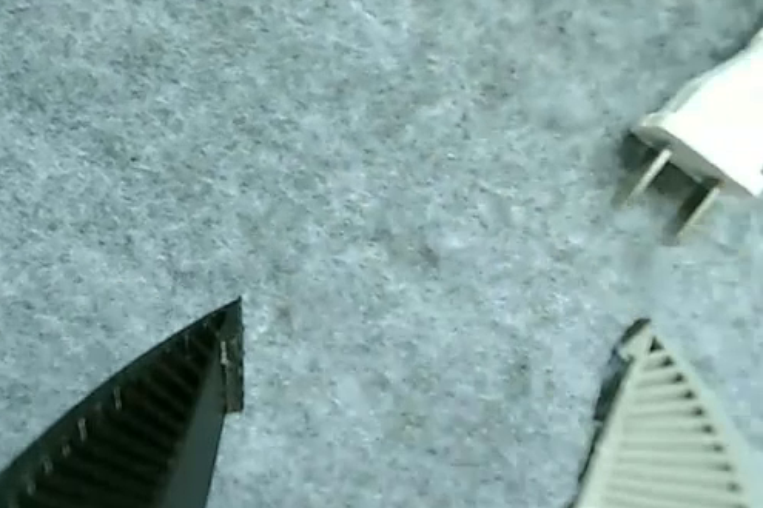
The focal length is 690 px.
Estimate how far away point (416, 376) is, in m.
0.147
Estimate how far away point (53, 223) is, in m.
0.148
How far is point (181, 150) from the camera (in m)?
0.142
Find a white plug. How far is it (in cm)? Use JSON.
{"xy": [715, 128], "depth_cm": 13.0}
